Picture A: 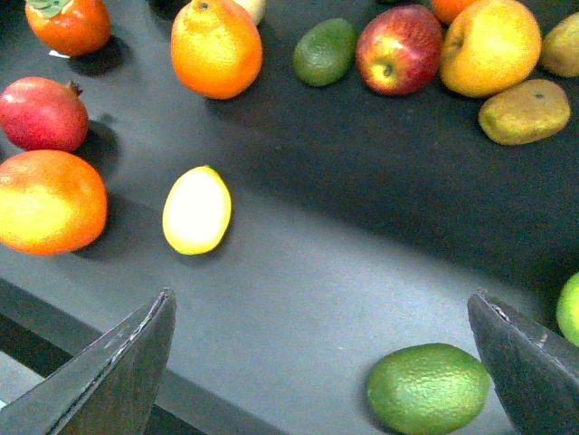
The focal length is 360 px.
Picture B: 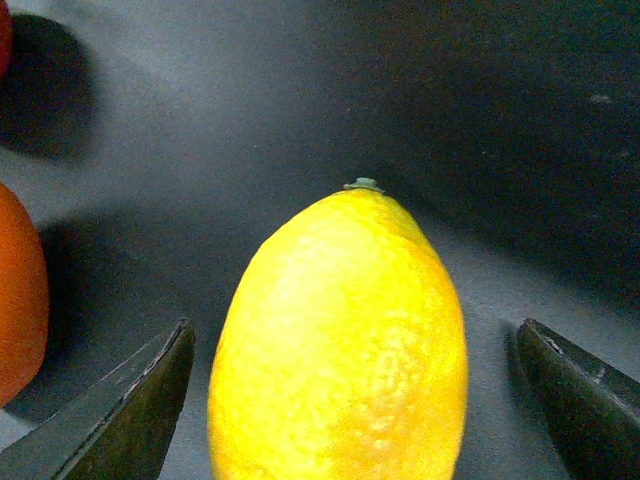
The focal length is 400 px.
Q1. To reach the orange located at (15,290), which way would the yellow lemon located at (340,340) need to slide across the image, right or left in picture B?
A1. left

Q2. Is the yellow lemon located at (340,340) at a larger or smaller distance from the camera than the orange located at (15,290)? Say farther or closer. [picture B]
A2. closer

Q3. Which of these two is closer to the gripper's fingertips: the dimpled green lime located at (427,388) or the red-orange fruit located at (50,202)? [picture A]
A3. the dimpled green lime

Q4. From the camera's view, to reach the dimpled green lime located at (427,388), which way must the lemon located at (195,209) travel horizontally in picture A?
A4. right

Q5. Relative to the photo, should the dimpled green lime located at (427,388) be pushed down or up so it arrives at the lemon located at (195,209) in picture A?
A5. up

